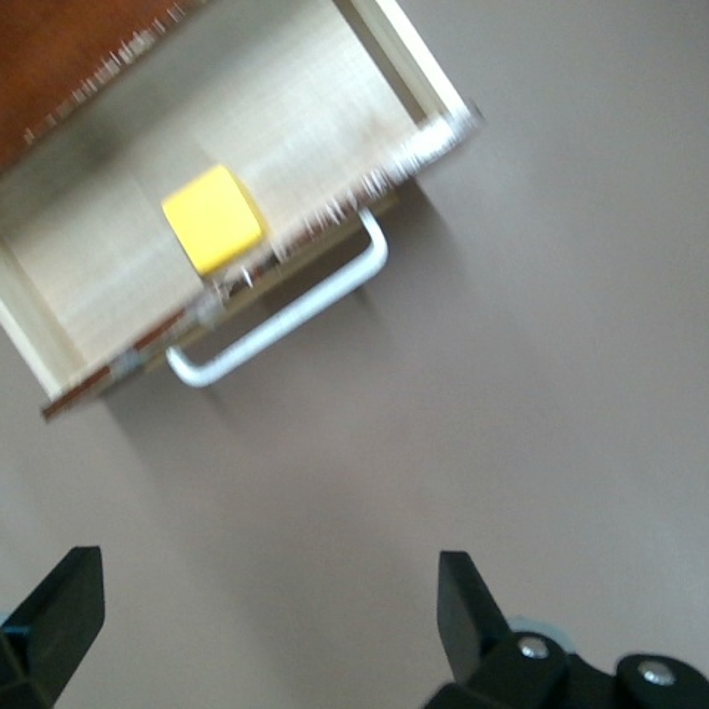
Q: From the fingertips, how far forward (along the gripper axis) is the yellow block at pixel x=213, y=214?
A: 21.8 centimeters or so.
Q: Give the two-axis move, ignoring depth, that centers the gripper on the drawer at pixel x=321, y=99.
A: You'd go 1.8 centimeters to the right and 21.0 centimeters up.
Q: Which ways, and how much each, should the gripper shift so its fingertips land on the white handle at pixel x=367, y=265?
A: Move the gripper 4.6 centimeters to the right, 9.4 centimeters up and 21.1 centimeters forward.
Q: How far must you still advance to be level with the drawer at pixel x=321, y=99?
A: 25.8 centimeters forward.
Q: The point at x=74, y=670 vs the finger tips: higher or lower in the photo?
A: The point at x=74, y=670 is lower in the photo.
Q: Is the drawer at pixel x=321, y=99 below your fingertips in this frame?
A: No.
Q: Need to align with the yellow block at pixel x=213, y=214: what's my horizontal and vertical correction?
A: Needs 5.1 centimeters to the left and 12.6 centimeters up to point at the yellow block at pixel x=213, y=214.
